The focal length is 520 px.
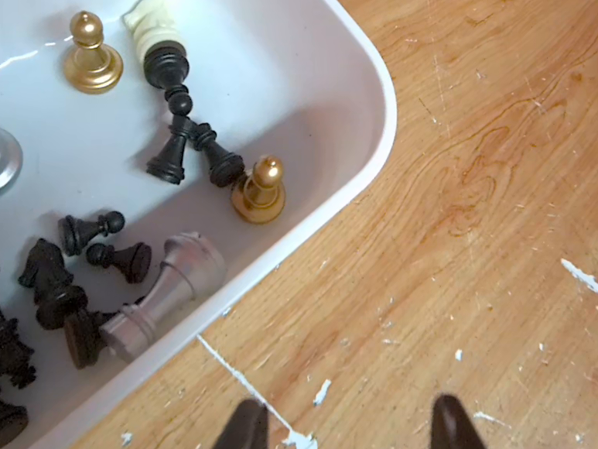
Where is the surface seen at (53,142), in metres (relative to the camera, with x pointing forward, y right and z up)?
(0.240, -0.108, 0.036)

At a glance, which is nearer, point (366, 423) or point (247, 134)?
point (366, 423)

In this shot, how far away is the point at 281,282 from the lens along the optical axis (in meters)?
0.25

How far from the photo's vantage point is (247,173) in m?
0.26

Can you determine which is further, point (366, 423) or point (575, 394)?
point (575, 394)

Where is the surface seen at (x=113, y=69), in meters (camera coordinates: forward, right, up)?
(0.247, -0.087, 0.070)

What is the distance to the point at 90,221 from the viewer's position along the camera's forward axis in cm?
22.8

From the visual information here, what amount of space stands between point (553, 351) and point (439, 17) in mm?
200

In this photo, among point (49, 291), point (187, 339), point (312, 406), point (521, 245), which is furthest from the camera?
point (521, 245)

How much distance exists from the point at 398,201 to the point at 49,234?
16.2 centimetres

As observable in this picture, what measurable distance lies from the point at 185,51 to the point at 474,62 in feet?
0.60

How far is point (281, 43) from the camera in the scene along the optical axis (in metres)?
0.26

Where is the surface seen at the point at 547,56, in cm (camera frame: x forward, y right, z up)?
(33.5, 17.3, 10.9)

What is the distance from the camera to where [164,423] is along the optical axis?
222 mm

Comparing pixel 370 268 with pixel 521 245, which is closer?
pixel 370 268

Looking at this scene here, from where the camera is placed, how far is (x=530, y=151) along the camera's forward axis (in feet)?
1.00

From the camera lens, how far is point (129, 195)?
0.24 meters

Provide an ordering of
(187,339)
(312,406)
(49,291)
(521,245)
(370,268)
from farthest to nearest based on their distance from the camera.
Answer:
(521,245), (370,268), (312,406), (49,291), (187,339)

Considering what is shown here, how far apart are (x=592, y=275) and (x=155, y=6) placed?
27.4 centimetres

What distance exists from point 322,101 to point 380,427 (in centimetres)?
14.2

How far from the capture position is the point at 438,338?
256 mm

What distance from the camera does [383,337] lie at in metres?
0.25

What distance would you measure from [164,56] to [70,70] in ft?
0.14
